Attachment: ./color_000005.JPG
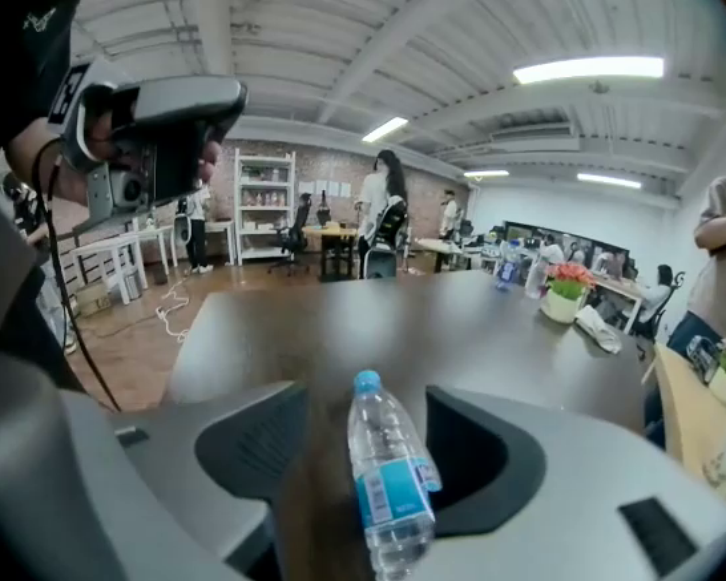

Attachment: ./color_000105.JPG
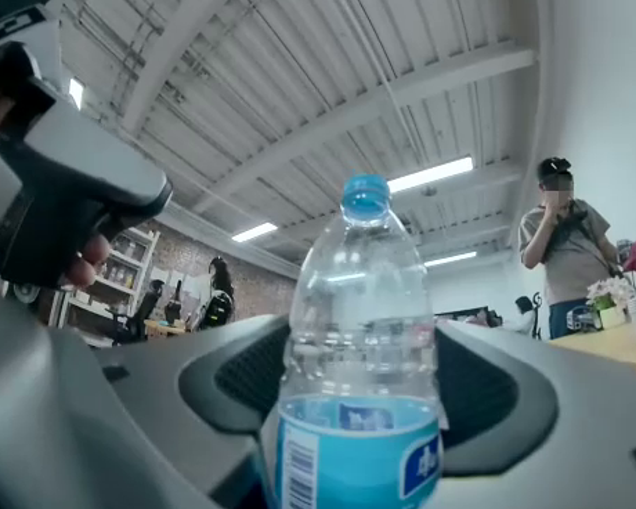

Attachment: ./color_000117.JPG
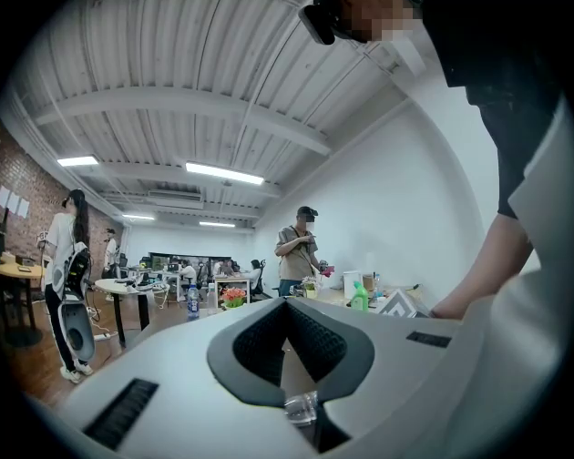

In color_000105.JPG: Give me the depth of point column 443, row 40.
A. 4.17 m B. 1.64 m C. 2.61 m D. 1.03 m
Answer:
D. 1.03 m
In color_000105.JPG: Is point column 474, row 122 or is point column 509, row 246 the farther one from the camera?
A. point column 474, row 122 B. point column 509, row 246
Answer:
B. point column 509, row 246
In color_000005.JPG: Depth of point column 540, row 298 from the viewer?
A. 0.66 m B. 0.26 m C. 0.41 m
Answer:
A. 0.66 m
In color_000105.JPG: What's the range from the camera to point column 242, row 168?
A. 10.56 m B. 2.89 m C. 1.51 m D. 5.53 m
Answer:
B. 2.89 m
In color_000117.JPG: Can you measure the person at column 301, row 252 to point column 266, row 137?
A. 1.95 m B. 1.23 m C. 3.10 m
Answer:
A. 1.95 m
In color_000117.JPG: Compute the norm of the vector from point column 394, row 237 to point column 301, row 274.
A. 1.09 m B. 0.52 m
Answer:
A. 1.09 m
